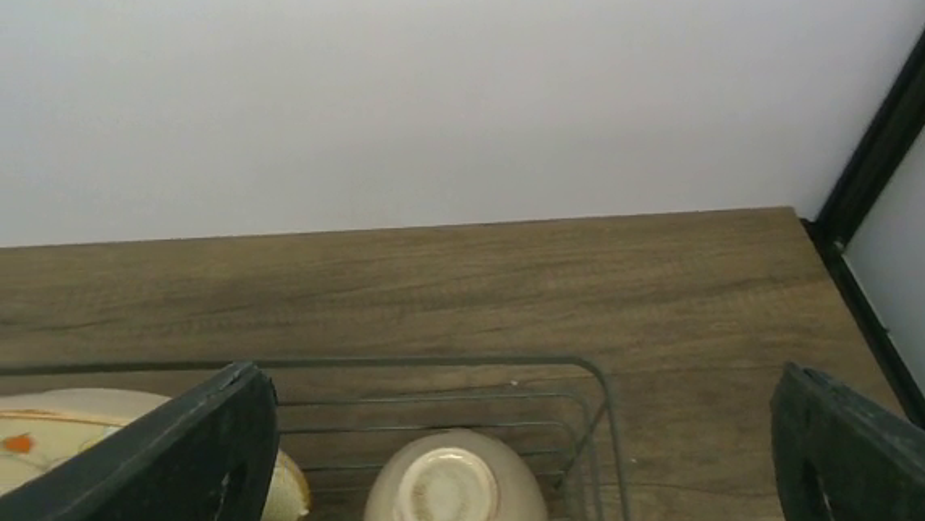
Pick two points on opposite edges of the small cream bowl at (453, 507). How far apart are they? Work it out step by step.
Actual size ≈ 10.4 cm
Edges: (367, 496), (542, 496)
Size in pixels = 542 − 367 = 175 px
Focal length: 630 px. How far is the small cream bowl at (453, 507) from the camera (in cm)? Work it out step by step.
Distance = focal length × actual size ÷ size in pixels = 630 × 10.4 ÷ 175 = 37.4 cm
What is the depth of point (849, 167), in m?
0.59
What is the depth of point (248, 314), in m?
0.53
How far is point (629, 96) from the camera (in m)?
0.52
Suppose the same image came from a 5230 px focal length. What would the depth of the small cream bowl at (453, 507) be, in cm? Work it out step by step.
Distance = focal length × actual size ÷ size in pixels = 5230 × 10.4 ÷ 175 = 310.8 cm
